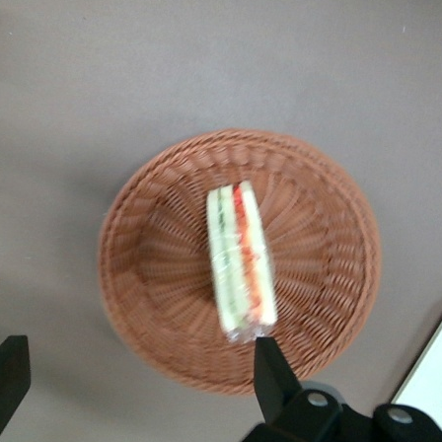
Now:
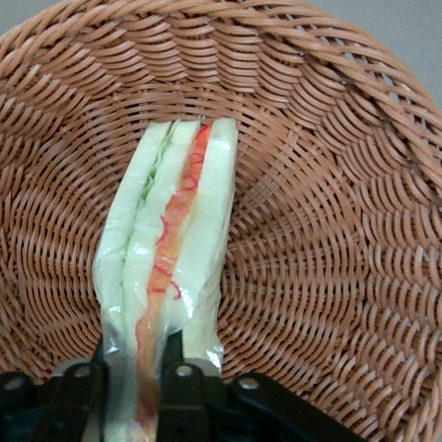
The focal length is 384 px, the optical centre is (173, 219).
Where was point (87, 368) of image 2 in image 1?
on the gripper
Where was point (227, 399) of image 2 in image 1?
on the gripper
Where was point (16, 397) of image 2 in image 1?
on the gripper
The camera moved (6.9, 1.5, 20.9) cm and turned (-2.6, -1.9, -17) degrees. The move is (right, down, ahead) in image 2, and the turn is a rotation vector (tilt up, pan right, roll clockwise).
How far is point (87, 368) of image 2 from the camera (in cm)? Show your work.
Match in image 1: it moves with the camera, so can't triangulate
Depth by eye ≈ 11.9 cm
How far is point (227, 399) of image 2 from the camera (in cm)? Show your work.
Match in image 1: it moves with the camera, so can't triangulate
Depth by eye ≈ 11.0 cm
